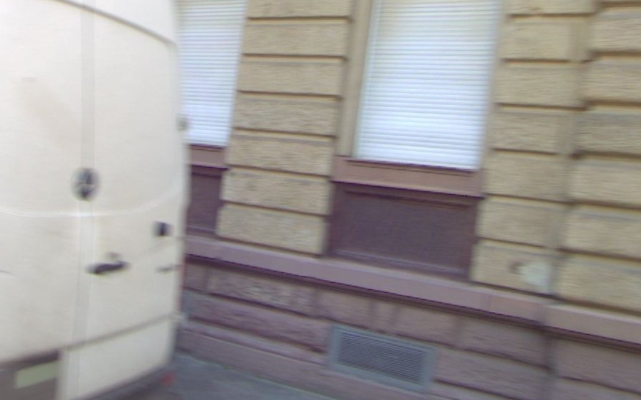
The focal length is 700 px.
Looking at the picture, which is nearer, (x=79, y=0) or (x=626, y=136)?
(x=79, y=0)

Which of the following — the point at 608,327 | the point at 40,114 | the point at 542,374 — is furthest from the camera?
the point at 542,374

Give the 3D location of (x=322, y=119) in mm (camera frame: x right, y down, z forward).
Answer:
(6, -616, 5682)

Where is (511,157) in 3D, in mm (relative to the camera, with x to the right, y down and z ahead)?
(1302, -282, 5176)

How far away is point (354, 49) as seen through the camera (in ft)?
19.0

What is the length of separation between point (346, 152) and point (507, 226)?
1.36 meters

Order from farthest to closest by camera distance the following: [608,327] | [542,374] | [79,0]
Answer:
1. [542,374]
2. [608,327]
3. [79,0]

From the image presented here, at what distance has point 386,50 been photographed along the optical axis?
19.3ft

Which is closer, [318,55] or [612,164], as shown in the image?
[612,164]

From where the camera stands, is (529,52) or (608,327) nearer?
(608,327)

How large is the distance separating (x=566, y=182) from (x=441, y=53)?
1406mm

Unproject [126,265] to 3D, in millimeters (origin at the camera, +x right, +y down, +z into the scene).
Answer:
(-879, 288, 3085)

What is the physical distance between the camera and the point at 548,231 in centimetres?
503

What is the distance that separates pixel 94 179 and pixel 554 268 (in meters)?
3.36

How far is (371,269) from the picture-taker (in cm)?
553

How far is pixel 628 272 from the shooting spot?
4.66m

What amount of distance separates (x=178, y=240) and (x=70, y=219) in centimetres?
91

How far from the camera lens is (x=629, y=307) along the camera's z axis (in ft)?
15.2

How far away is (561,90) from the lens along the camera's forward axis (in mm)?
5067

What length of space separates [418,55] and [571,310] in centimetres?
222

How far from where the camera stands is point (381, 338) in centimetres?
540

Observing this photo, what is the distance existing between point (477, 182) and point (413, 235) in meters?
0.61

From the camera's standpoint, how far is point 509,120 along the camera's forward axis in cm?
517
